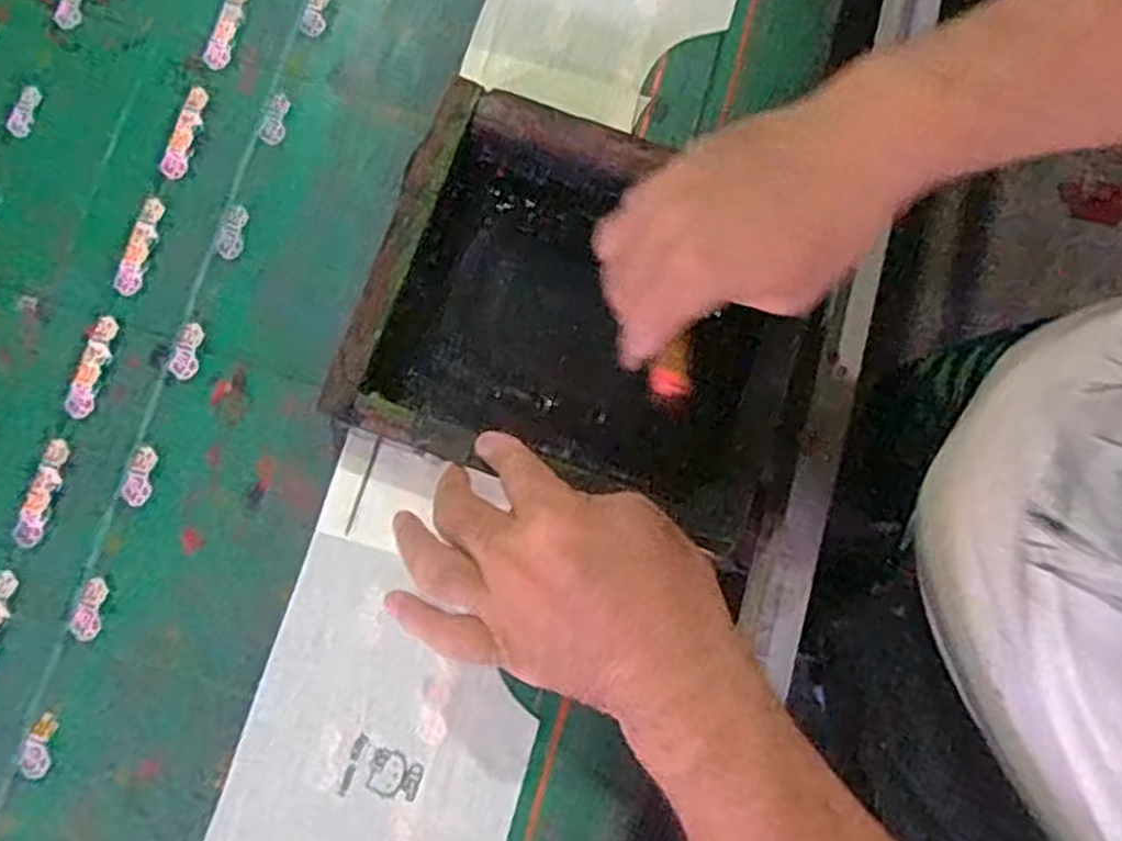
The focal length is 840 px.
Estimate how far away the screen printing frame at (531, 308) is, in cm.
48.7
